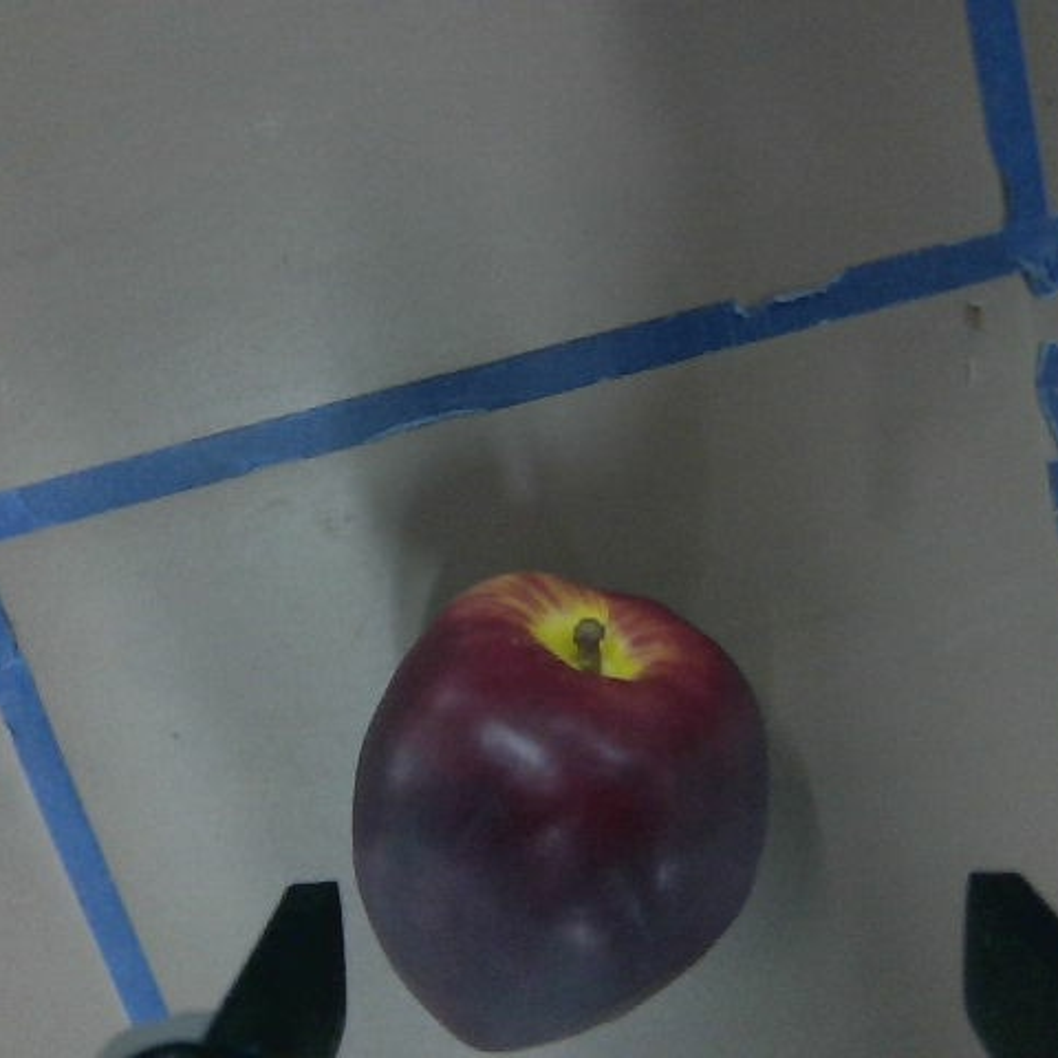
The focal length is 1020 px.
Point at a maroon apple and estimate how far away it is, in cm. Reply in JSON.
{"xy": [558, 814], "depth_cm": 16.6}
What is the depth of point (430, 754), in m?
0.17
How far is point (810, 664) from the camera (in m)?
0.23
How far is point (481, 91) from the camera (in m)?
0.20
